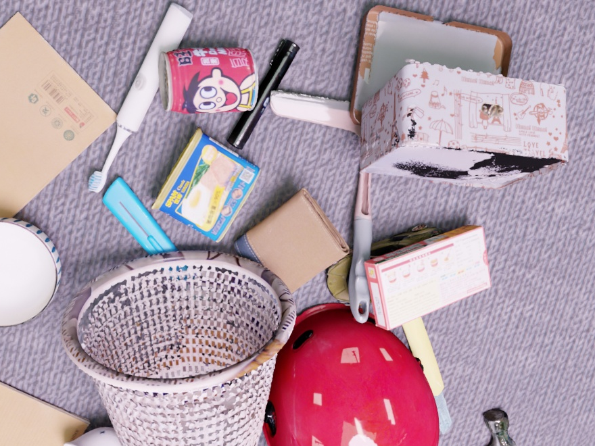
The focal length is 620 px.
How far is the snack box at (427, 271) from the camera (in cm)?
70.4
